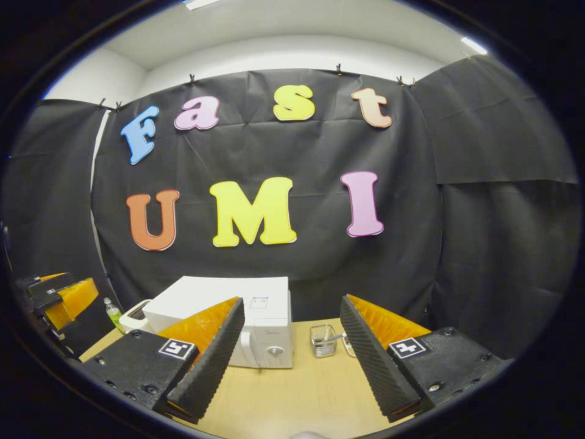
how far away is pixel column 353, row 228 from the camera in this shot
31.0 inches.
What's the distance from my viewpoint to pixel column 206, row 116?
28.4 inches.
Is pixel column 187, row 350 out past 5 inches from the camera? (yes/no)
No.
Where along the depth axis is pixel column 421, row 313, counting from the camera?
32.3 inches.
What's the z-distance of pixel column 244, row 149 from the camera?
30.1 inches.
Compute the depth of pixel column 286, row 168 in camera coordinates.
30.8 inches.
